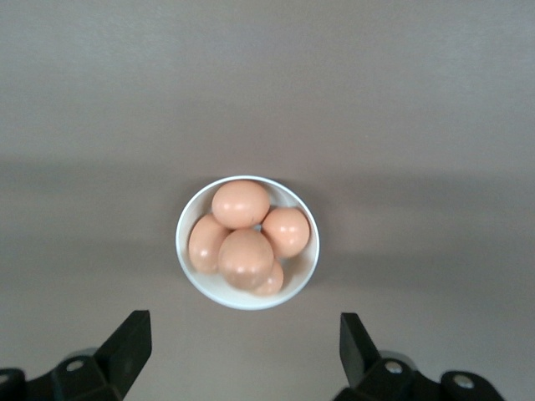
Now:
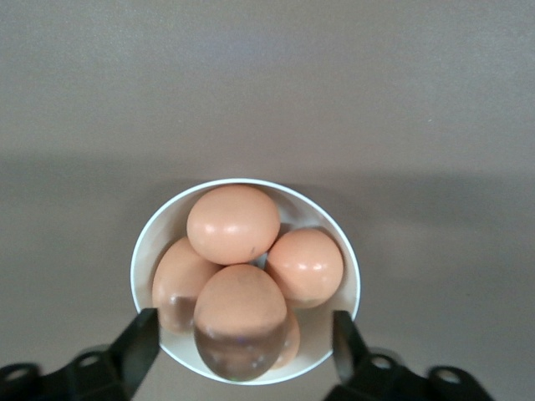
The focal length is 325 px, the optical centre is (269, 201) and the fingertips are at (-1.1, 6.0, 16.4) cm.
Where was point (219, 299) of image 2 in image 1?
[233, 247]
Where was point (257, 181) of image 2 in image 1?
[255, 178]
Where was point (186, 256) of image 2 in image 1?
[211, 224]
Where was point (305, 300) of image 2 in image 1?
[285, 251]
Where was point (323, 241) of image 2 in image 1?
[296, 215]
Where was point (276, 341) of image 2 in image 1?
[266, 270]
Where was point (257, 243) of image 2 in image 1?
[255, 215]
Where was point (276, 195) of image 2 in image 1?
[267, 186]
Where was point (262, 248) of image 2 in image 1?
[258, 219]
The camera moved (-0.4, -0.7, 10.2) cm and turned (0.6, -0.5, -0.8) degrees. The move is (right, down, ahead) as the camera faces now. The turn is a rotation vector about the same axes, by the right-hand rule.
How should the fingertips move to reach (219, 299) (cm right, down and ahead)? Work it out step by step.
Same point in image 1: (233, 247)
Lens distortion: small
Corrected for the turn = (233, 247) rotated by (-0.6, 0.5, 0.8) degrees = (235, 250)
Disparity in y = 250 − 299 = -49 px
Pixels from centre = 250 − 201 = 49 px
Depth = (focal length × move down − pixels from centre × move ahead) / disparity = (325 × (-0.7) − 49 × 10.2) / (-49) = (-227.5 − 499.8) / (-49) = -727.3 / (-49) = 14.8 cm
Right of the camera = (x − centre x) × depth / focal length = (219 − 269) × 14.8 / 325 = -2.3 cm
Down from the camera = (y − centre y) × depth / focal length = (299 − 201) × 14.8 / 325 = 4.5 cm
Offset = (right, down, depth) − fingertips = (-2.3, 4.5, 14.8) − (-1.1, 6.0, 16.4) = (-1.2, -1.5, -1.6) cm
Between the fingers? maybe
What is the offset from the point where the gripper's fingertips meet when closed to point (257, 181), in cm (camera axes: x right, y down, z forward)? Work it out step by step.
Same point in image 1: (255, 178)
Lens distortion: small
Corrected for the turn = (255, 178) rotated by (-0.6, 0.5, 0.8) degrees = (258, 181)
Disparity in x = 258 − 257 = 1 px, too small to triangulate
Estimated depth ≈ 16.6 cm
Right of the camera = (x − centre x) × depth / focal length = (257 − 269) × 16.6 / 325 = -0.6 cm
Down from the camera = (y − centre y) × depth / focal length = (181 − 201) × 16.6 / 325 = -1.0 cm
Offset = (right, down, depth) − fingertips = (-0.6, -1.0, 16.6) − (-1.1, 6.0, 16.4) = (0.5, -7.0, 0.2) cm
Between the fingers? no
